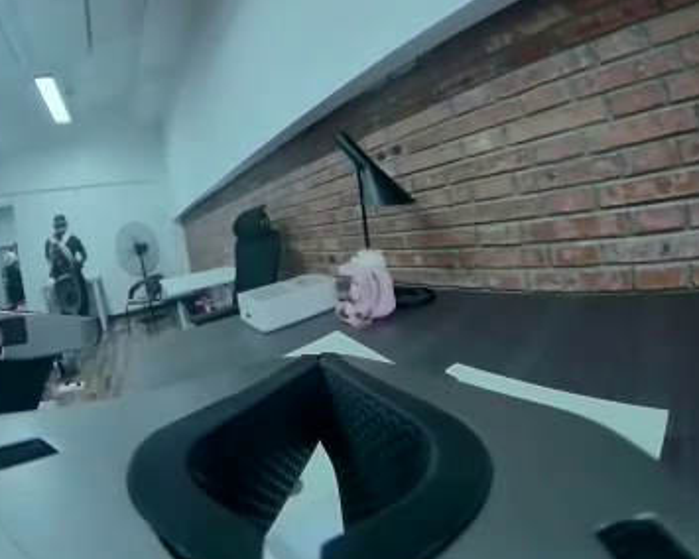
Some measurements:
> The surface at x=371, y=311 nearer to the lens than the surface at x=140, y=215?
Yep.
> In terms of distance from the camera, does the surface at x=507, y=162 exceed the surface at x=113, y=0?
Nope.
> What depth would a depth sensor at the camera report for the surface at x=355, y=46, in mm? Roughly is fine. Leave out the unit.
697
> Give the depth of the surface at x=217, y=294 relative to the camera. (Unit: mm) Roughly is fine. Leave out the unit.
1760
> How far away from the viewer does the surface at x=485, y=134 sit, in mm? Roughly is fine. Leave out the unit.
652
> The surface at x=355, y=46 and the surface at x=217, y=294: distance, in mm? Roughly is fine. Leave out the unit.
1560
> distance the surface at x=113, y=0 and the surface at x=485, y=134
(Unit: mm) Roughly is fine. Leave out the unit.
2871
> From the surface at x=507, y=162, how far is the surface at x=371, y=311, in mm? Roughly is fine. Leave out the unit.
489
